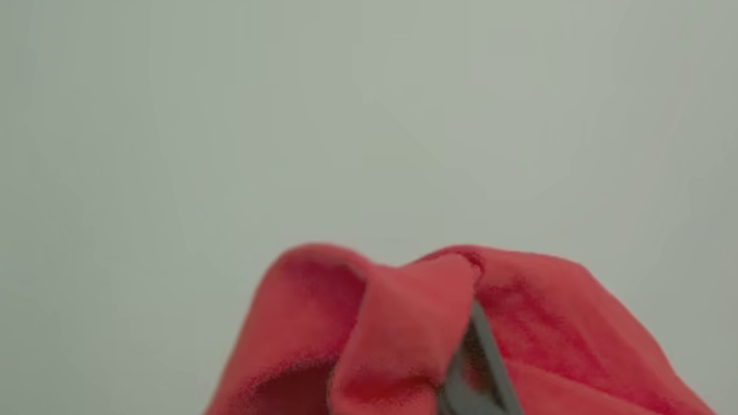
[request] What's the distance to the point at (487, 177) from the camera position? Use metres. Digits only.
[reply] 0.604
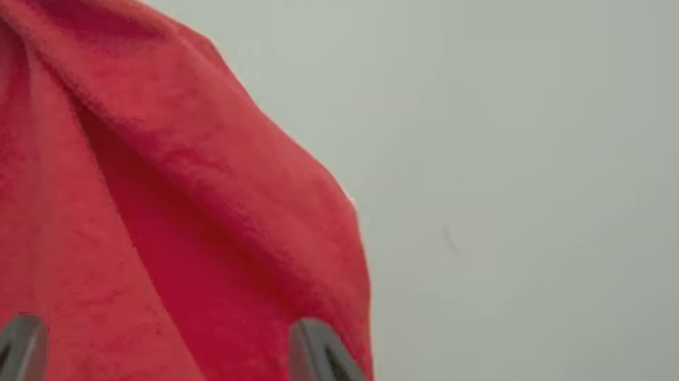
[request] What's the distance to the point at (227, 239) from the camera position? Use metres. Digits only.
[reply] 0.137
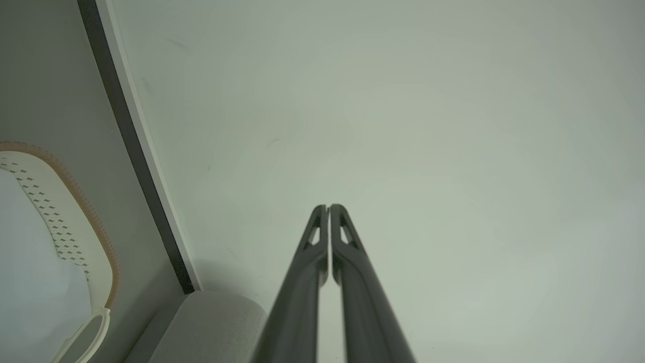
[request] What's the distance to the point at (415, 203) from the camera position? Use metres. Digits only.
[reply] 0.628
